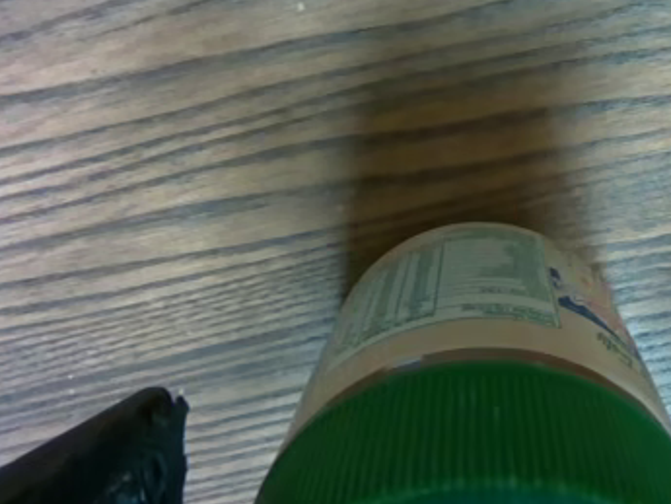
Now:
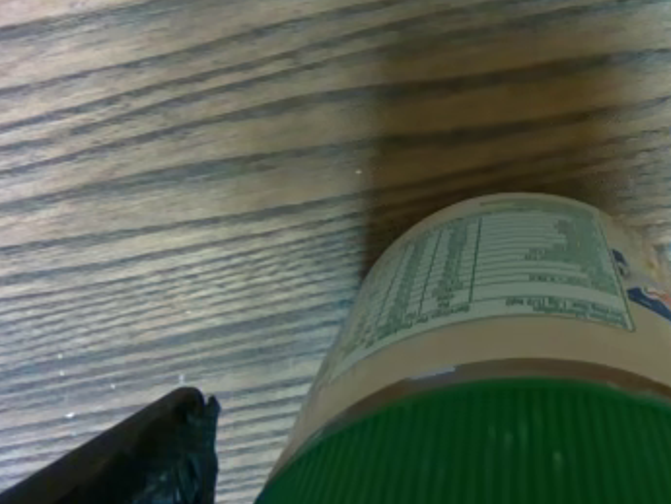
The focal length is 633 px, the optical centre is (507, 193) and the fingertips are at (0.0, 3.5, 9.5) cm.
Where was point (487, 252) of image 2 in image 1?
[448, 270]
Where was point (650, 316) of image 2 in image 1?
[575, 317]
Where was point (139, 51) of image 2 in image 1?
[151, 109]
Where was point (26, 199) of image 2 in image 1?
[45, 237]
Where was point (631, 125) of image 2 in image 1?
[567, 164]
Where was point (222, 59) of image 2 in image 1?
[223, 114]
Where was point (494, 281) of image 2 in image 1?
[454, 293]
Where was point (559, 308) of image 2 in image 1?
[502, 312]
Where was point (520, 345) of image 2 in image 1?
[472, 339]
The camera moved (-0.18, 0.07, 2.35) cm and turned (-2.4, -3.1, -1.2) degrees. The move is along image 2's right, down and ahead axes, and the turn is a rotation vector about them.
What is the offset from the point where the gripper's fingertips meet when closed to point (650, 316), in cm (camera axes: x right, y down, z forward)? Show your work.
Match in image 1: (575, 317)
Lens distortion: small
Corrected for the turn = (575, 317) rotated by (2.4, 3.1, 1.2) degrees = (607, 292)
Parallax in x = 607 - 650 = -43 px
Pixels from centre = 607 - 507 = 100 px
Depth = (focal length * move right - pixels from centre * move ahead) / parallax = (633 * (-0.18) - 100 * 2.35) / (-43) = (-113.94 - 235) / (-43) = -348.94 / (-43) = 8.1 cm
Right of the camera = (x - centre x) * depth / focal length = (650 - 507) * 8.1 / 633 = 1.8 cm
Down from the camera = (y - centre y) * depth / focal length = (316 - 193) * 8.1 / 633 = 1.6 cm
From the fingertips = (right, down, depth) - fingertips = (1.8, 1.6, 8.1) - (0.0, 3.5, 9.5) = (1.8, -1.9, -1.4) cm
Between the fingers? no
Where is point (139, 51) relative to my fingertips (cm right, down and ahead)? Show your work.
Match in image 1: (151, 109)
Lens distortion: small
Corrected for the turn = (151, 109) rotated by (2.4, 3.1, 1.2) degrees = (195, 78)
Parallax in x = 195 - 139 = 56 px
Pixels from centre = 195 - 507 = -312 px
Depth = (focal length * move right - pixels from centre * move ahead) / parallax = (633 * (-0.18) - (-312) * 2.35) / 56 = (-113.94 - (-733.2)) / 56 = 619.26 / 56 = 11.1 cm
Right of the camera = (x - centre x) * depth / focal length = (139 - 507) * 11.1 / 633 = -6.5 cm
Down from the camera = (y - centre y) * depth / focal length = (51 - 193) * 11.1 / 633 = -2.5 cm
From the fingertips = (right, down, depth) - fingertips = (-6.5, -2.5, 11.1) - (0.0, 3.5, 9.5) = (-6.5, -6.0, 1.6) cm
Between the fingers? no
